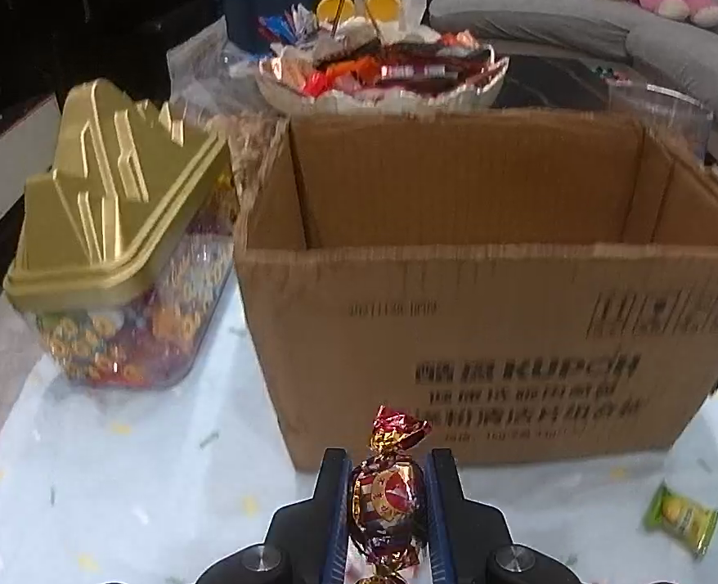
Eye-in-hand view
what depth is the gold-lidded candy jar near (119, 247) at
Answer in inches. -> 10.9 inches.
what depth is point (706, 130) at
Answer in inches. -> 12.9 inches.
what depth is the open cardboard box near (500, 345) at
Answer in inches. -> 7.7 inches.
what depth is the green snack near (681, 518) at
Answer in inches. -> 8.3 inches.
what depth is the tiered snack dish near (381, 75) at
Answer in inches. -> 18.8 inches.
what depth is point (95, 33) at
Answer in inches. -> 55.8 inches.
